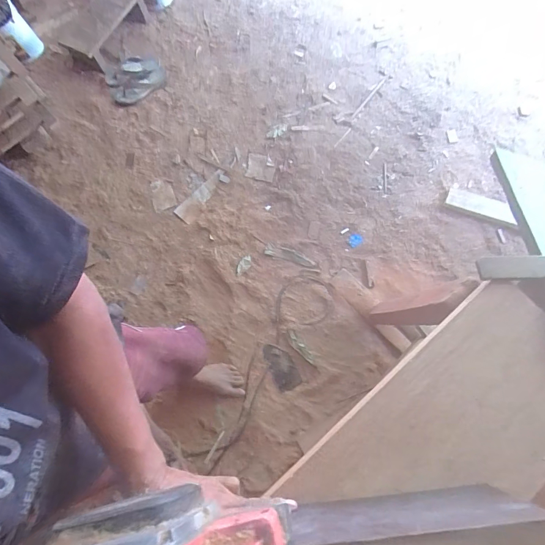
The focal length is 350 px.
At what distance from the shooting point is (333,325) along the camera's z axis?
1.267m

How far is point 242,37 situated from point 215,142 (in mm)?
508

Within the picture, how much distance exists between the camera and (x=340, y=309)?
127.7cm

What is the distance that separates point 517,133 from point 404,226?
2.097 feet

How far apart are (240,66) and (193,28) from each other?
0.284m

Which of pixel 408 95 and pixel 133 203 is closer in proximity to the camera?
pixel 133 203

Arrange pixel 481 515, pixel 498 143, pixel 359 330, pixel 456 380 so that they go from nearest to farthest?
1. pixel 481 515
2. pixel 456 380
3. pixel 359 330
4. pixel 498 143

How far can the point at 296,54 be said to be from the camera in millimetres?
1545

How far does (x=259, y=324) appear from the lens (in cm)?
127.3

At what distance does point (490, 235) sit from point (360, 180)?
0.526m

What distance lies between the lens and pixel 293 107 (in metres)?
1.504

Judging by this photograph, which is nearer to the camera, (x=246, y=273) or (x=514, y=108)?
(x=246, y=273)

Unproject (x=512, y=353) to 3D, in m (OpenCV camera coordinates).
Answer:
(0.336, 0.114, 0.494)

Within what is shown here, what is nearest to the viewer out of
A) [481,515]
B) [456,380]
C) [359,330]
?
[481,515]

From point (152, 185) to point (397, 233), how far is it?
3.206 ft

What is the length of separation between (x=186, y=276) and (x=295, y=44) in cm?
111.0

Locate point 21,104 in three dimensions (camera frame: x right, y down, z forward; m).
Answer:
(-0.907, -0.604, 1.273)

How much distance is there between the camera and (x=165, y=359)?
72.0cm

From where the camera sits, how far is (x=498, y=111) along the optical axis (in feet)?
4.976

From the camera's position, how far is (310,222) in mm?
1353

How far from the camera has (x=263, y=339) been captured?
1.264 m

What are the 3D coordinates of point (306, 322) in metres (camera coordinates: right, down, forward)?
(0.122, 0.182, 1.276)
